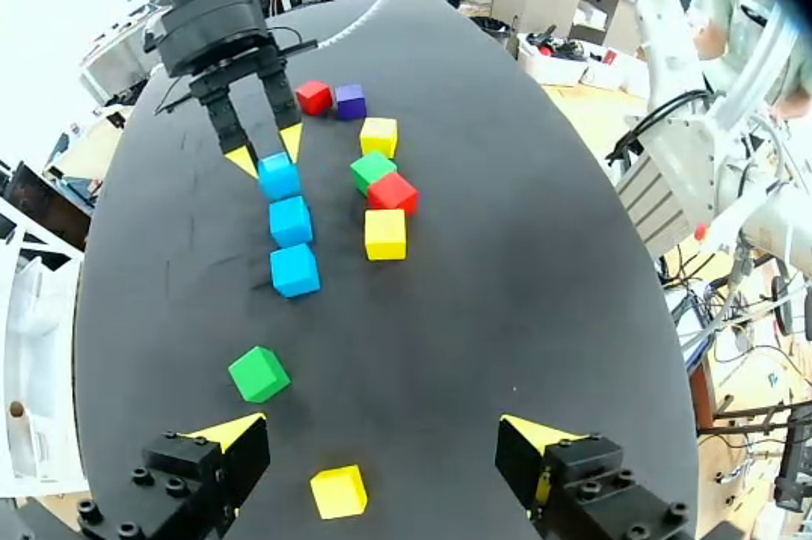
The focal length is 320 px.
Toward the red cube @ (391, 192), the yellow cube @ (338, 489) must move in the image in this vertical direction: up.
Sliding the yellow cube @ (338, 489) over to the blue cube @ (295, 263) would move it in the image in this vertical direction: up.
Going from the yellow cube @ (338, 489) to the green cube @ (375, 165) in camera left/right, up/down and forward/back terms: 0.023 m to the right, 0.243 m up and 0.073 m forward.
